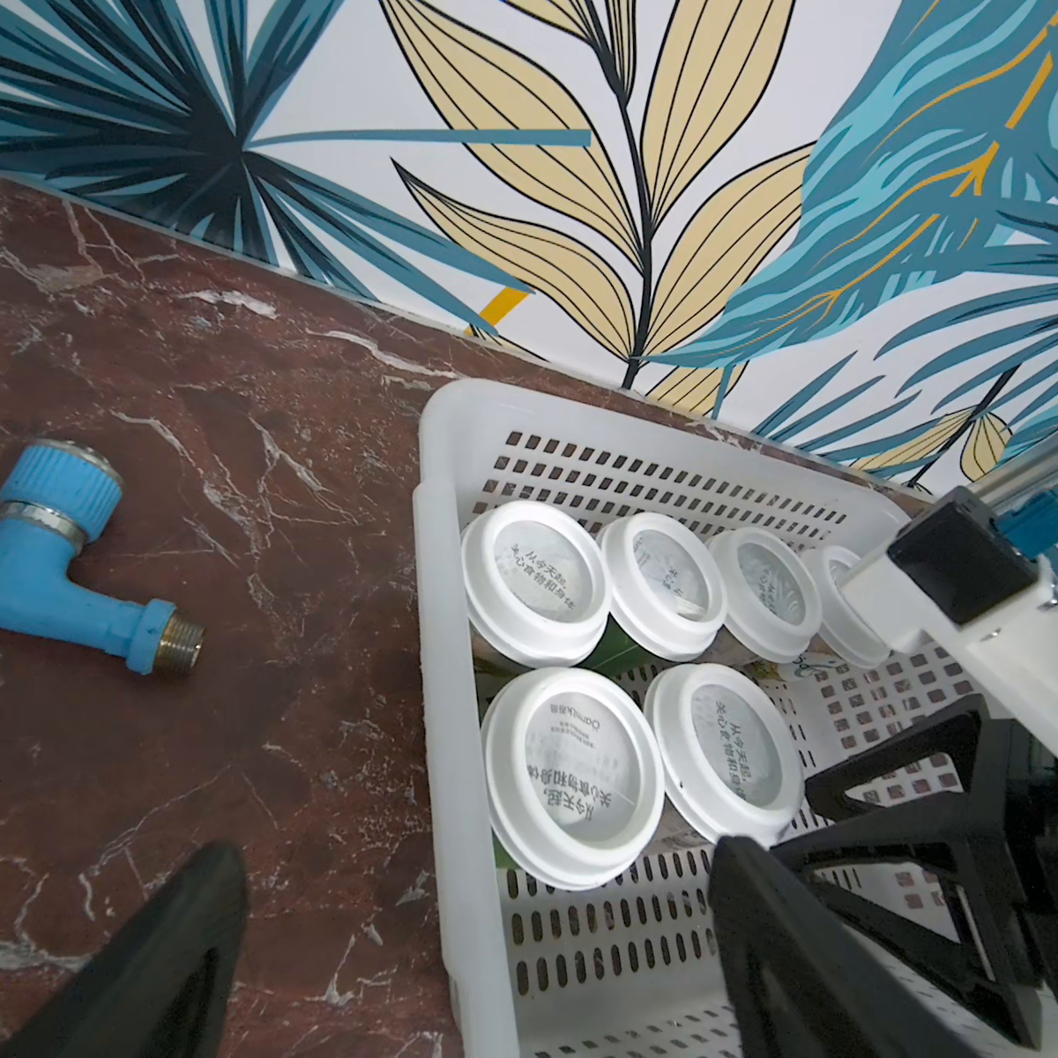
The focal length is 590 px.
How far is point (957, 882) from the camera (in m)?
0.181
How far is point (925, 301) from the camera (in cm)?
52.1
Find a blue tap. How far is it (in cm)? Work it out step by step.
Location: (26, 588)
Edge pixels: (27, 633), (57, 440)
Size in pixels = √((57 - 27)² + (633 - 440)²) = 195 px
Physical size ≈ 7.1 cm
Depth = focal length × physical size / size in pixels = 590 × 7.1 / 195 = 21.5 cm
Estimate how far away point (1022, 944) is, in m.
0.172
